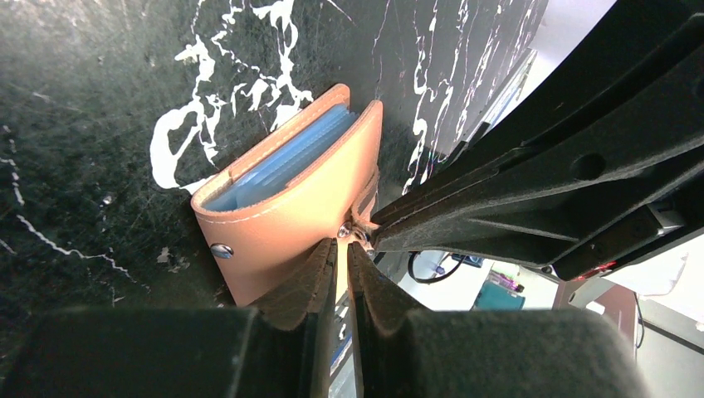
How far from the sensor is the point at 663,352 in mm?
2242

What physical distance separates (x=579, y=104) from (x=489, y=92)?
1.030ft

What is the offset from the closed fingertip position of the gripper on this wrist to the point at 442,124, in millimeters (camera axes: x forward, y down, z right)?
(140, -81, 81)

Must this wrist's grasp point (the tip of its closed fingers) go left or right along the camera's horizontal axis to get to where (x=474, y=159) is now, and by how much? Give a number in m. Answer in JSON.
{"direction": "right", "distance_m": 0.050}

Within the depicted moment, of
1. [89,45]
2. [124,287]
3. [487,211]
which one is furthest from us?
[487,211]

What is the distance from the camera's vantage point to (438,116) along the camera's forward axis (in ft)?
0.884

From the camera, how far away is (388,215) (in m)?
0.144

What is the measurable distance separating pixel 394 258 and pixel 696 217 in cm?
26.6

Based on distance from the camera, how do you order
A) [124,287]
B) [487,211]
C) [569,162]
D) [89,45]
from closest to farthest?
[89,45]
[124,287]
[569,162]
[487,211]

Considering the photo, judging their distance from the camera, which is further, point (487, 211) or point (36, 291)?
point (487, 211)

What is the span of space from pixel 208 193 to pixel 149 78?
0.113 ft

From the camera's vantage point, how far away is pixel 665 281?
326 millimetres

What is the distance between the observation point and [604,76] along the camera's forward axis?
109 millimetres

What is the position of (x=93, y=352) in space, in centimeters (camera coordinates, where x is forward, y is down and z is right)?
(3.1, 1.3, -2.2)

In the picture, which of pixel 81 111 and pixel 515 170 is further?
pixel 515 170

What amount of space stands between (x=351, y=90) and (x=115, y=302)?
0.347 feet

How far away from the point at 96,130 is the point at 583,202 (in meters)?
0.154

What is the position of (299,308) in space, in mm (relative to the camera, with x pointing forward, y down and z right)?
(78, 23, -10)

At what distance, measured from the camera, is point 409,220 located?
0.458 feet

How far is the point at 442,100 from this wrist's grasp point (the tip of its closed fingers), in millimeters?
157

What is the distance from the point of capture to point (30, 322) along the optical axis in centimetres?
7.3

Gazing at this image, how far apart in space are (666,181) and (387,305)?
0.319 feet

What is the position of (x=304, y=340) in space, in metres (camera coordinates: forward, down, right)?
(0.067, 0.026, -0.008)

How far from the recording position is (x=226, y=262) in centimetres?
11.1

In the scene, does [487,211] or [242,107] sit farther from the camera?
[487,211]

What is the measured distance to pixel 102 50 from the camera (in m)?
0.062

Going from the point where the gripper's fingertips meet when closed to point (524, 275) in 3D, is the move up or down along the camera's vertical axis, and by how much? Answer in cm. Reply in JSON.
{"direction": "down", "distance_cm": 51.3}
